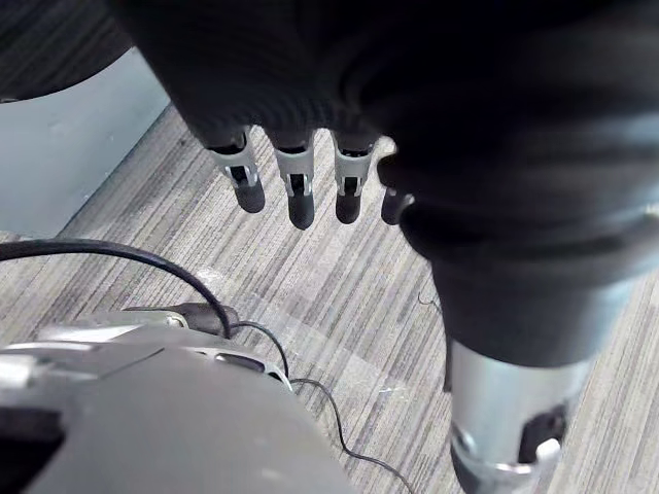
Between the point at column 529, row 135 and the point at column 75, row 219, the greater distance from the camera belongs to the point at column 75, row 219.
Between the point at column 201, row 379 and the point at column 374, row 142, the greater distance from the camera belongs to the point at column 201, row 379.
Between the point at column 229, row 464 and the point at column 13, row 401, the greater distance from the camera belongs to the point at column 13, row 401.
In camera coordinates, the point at column 146, row 412 has a depth of 15.5cm.
